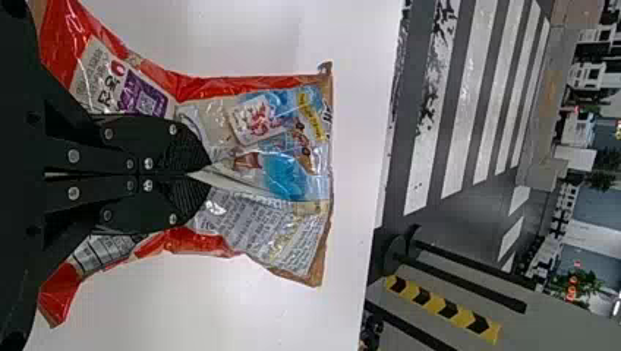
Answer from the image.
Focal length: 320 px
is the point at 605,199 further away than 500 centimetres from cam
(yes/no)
yes
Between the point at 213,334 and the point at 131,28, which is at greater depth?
the point at 213,334
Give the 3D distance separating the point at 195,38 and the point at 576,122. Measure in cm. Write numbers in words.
nine hundred seven centimetres
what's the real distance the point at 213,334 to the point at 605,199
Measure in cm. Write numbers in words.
one thousand three hundred forty-three centimetres
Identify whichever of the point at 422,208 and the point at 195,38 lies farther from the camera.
the point at 422,208
